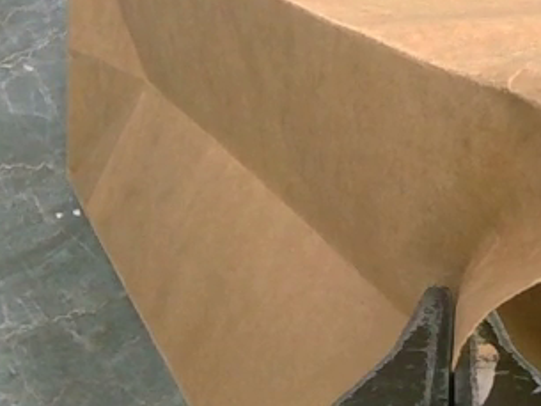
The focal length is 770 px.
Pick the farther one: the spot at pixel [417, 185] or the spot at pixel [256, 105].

the spot at pixel [256, 105]

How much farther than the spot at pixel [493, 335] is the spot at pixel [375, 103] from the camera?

3.8 cm

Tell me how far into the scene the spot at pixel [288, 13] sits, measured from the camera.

17.3 cm

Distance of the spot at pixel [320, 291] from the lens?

18.2 cm

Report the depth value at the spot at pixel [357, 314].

17.0 cm

